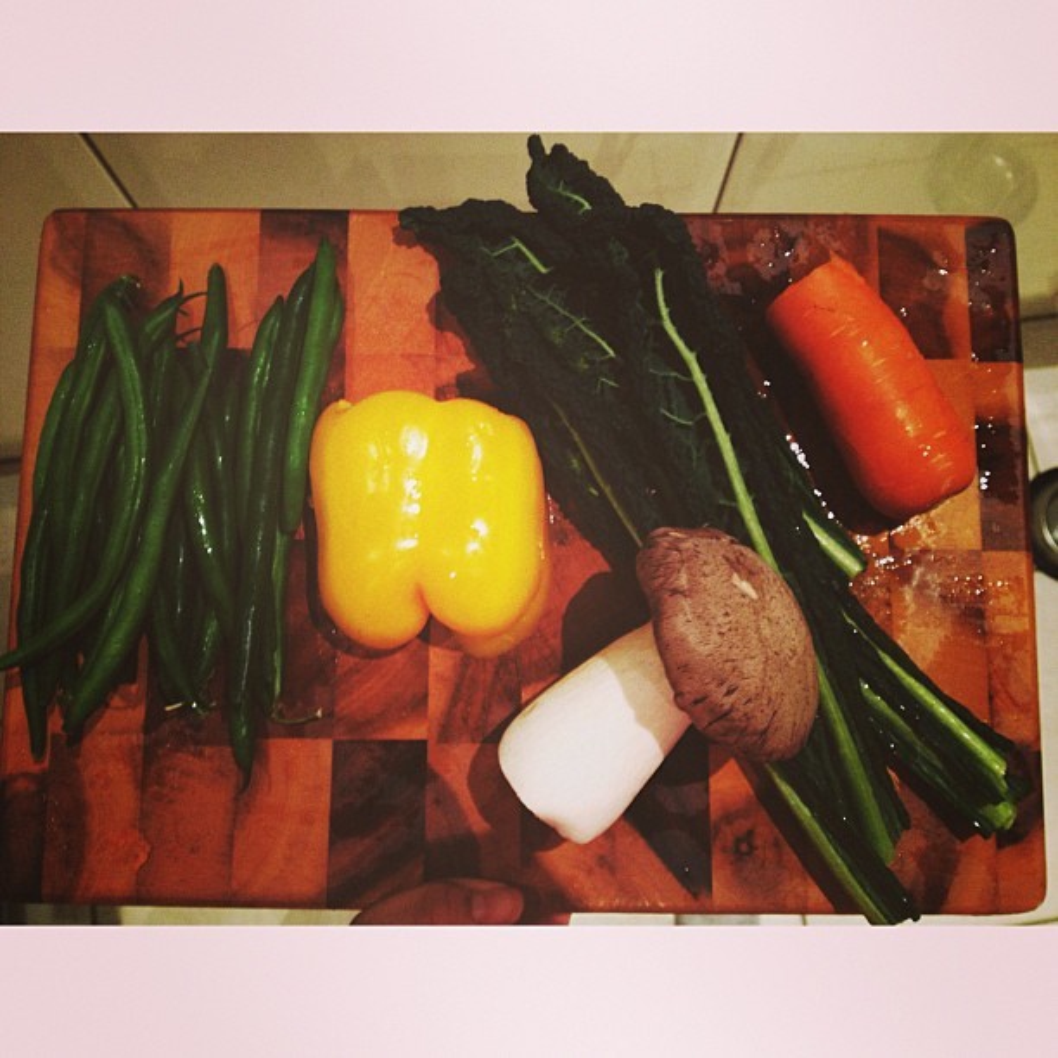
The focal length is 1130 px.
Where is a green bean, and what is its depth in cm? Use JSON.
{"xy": [265, 529], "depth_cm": 38.8}
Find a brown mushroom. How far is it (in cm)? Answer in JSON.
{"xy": [730, 642], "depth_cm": 34.1}
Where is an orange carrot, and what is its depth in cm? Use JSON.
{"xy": [873, 393], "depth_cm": 38.8}
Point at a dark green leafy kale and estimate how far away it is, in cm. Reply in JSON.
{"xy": [692, 462], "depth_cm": 37.8}
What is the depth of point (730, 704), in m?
0.344
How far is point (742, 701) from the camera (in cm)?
34.4
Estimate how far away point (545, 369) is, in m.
0.383
